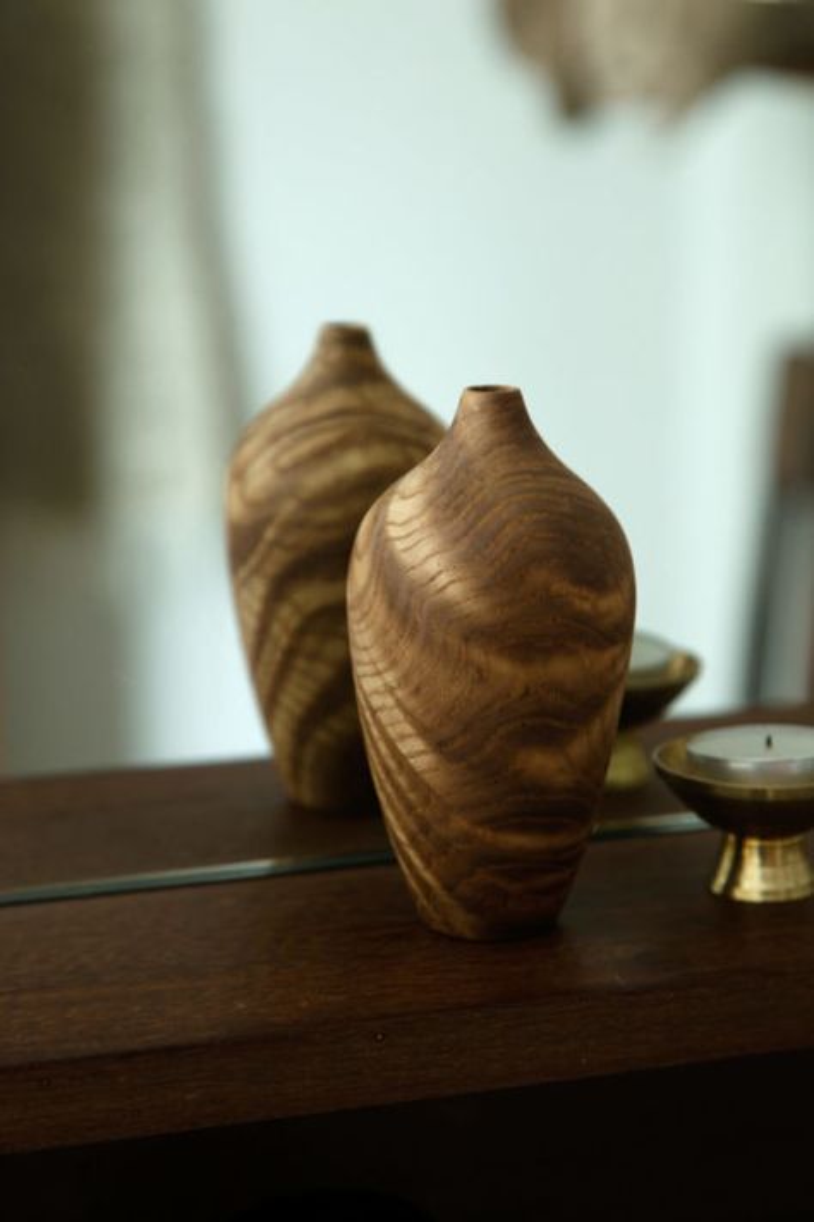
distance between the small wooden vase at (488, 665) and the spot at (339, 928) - 9 cm.
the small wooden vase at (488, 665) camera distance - 62 cm.
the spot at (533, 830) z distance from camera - 64 cm.
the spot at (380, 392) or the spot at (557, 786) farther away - The spot at (380, 392).
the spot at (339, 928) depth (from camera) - 67 cm.
